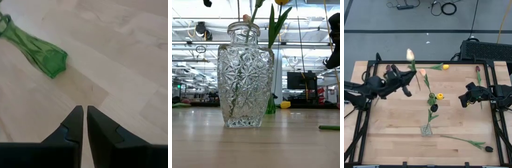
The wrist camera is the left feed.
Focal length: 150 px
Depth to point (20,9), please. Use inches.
That's 16.4 in.

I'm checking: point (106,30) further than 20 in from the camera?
No

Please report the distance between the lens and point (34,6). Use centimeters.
39.2 cm.

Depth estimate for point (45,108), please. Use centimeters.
Approximately 27.9 cm.

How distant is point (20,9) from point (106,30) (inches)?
About 11.4 in, straight-line.

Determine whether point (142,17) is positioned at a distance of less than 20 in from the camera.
Yes

